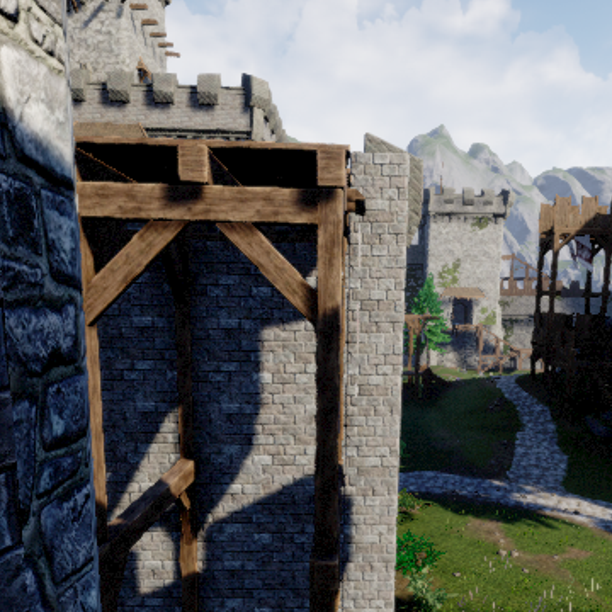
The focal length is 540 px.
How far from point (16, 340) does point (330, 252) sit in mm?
3452

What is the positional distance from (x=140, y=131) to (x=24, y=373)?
41.4 metres

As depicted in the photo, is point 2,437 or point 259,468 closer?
point 2,437

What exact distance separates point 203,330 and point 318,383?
449 centimetres

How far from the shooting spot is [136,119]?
41.7 meters

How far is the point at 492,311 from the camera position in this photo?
7121cm

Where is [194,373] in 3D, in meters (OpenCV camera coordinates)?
(-1.93, 1.25, 9.82)

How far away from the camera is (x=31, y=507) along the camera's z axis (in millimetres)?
2830

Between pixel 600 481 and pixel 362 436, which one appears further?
pixel 600 481

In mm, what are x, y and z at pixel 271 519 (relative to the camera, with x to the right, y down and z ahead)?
(-639, 3966, 9689)

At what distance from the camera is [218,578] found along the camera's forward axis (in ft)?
32.0

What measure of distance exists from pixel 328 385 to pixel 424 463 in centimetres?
2490

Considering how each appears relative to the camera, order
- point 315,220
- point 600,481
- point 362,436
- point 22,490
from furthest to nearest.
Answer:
point 600,481
point 362,436
point 315,220
point 22,490

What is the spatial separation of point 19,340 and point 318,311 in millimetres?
3301

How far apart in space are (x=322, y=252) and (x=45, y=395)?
3.31 m

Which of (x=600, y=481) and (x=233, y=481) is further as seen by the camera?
(x=600, y=481)

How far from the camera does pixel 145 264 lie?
6021 millimetres

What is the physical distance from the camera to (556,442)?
96.4ft

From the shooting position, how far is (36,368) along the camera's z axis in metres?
2.97

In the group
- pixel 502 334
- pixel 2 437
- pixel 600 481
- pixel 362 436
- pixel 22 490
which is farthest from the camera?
pixel 502 334

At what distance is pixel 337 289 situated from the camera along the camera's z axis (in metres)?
5.75

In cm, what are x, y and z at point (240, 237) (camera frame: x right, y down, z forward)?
(-64, -66, 593)

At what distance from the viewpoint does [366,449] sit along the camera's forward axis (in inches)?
376
